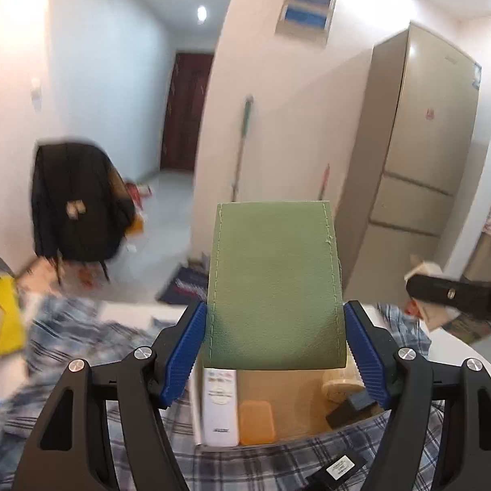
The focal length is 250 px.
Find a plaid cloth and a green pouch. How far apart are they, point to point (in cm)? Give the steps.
Plaid cloth: pixel (76, 318), depth ≈ 28.4 cm
Green pouch: pixel (276, 315), depth ≈ 11.6 cm
Difference in the image plane ≈ 32.7 cm
Depth difference = 28.4 − 11.6 = 16.8 cm
Distance = √(difference in the image plane² + depth difference²) = √(32.7² + 16.8²) = 36.8 cm
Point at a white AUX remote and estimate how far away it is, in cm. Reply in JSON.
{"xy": [220, 382], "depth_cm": 26.5}
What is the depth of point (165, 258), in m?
1.769
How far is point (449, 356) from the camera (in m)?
0.379
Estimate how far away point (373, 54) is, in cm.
114.1
